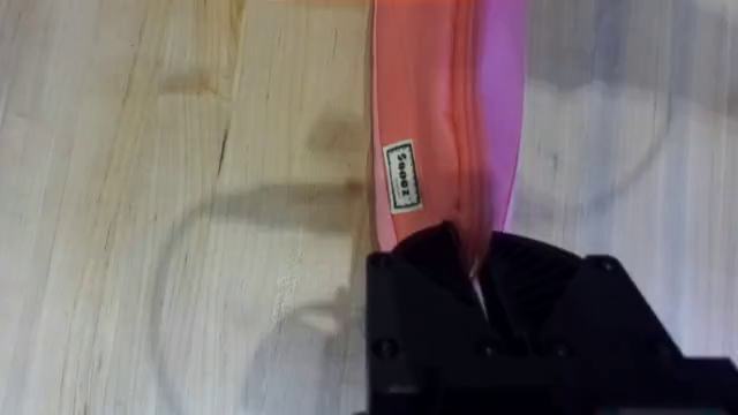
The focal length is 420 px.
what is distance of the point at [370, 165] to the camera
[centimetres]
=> 26.4 cm
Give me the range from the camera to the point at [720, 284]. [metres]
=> 0.264 m
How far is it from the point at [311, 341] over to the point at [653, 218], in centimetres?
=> 22.8 cm
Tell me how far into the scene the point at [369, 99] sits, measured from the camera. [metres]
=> 0.268 m
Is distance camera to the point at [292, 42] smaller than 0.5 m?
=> Yes
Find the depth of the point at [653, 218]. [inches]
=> 10.5 in
